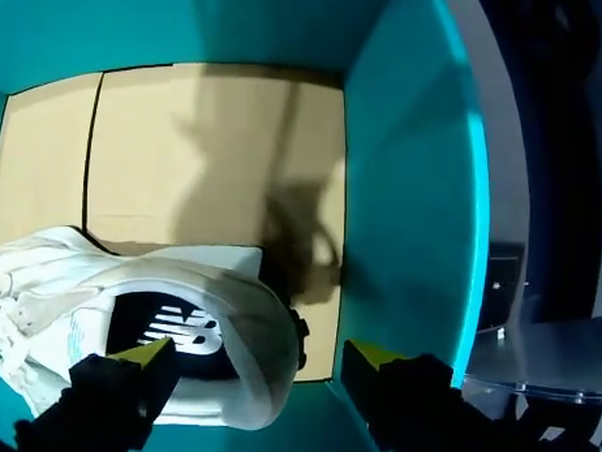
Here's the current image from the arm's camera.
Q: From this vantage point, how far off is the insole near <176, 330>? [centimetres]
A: 14.7 cm
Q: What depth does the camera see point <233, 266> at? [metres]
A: 0.175 m
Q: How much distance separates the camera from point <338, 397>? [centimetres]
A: 18.7 cm
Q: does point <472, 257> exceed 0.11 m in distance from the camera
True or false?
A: false
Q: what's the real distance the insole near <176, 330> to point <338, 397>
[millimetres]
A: 136 mm
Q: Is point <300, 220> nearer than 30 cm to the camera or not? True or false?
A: true
